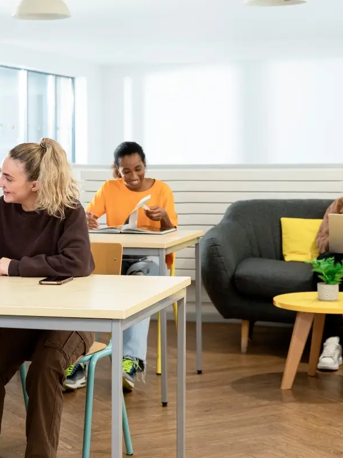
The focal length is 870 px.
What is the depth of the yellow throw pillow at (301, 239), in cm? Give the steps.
Opposite edges: (301, 218), (301, 261)
Actual size ≈ 28.9 cm
Size in pixels = 261 − 218 = 43 px
Distance = focal length × actual size / size in pixels = 870 × 28.9 / 43 = 584.7 cm
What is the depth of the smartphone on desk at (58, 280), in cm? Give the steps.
Opposite edges: (38, 281), (72, 279)
Actual size ≈ 11.3 cm
Size in pixels = √((72 − 38)² + (281 − 279)²) = 34 px
Distance = focal length × actual size / size in pixels = 870 × 11.3 / 34 = 289.1 cm
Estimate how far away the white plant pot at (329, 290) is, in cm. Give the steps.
Opposite edges: (317, 291), (339, 291)
Actual size ≈ 11.4 cm
Size in pixels = 339 − 317 = 22 px
Distance = focal length × actual size / size in pixels = 870 × 11.4 / 22 = 450.8 cm
